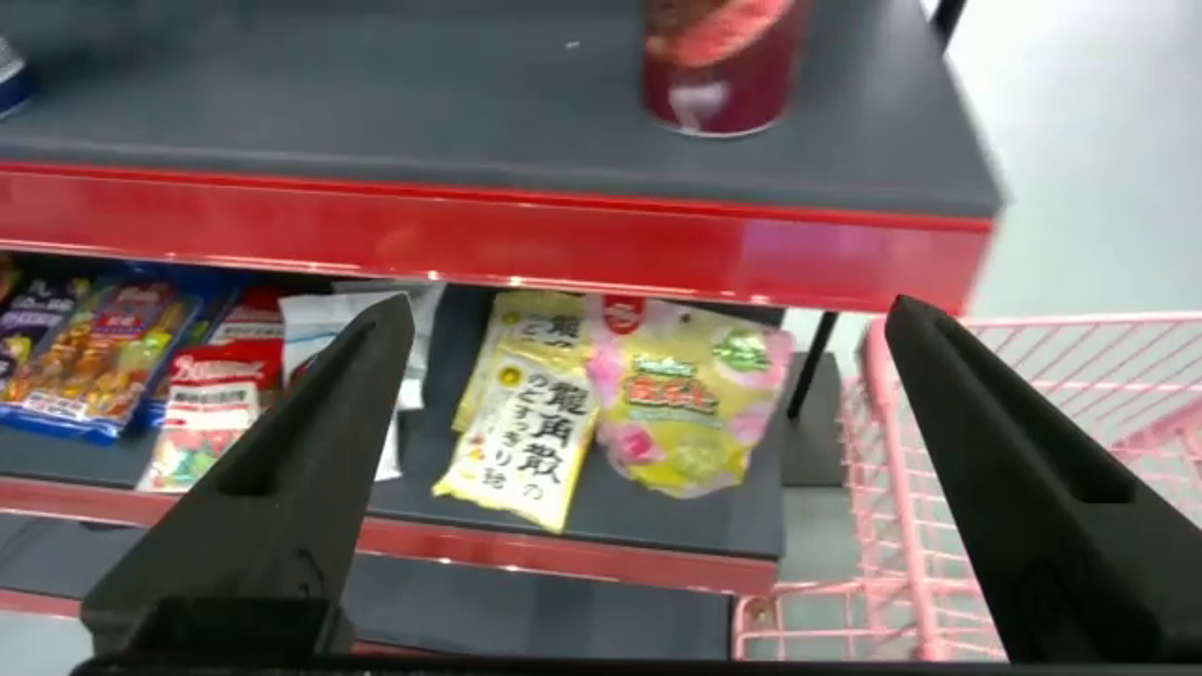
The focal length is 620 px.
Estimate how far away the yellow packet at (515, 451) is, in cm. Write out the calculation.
True size ≈ 15.8 cm
Endpoints: (498, 508), (543, 363)
Size in the image = √((543 - 498)² + (508 - 363)²) = 152 px
Distance from the camera = focal length × true size / size in the image = 620 × 15.8 / 152 = 64.4 cm
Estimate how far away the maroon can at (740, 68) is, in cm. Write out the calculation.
True size ≈ 5.8 cm
Endpoints: (645, 68), (795, 68)
Size in the image = 795 - 645 = 150 px
Distance from the camera = focal length × true size / size in the image = 620 × 5.8 / 150 = 24.0 cm
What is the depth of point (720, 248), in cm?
23.8
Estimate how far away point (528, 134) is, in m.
0.258
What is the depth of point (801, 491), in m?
1.124
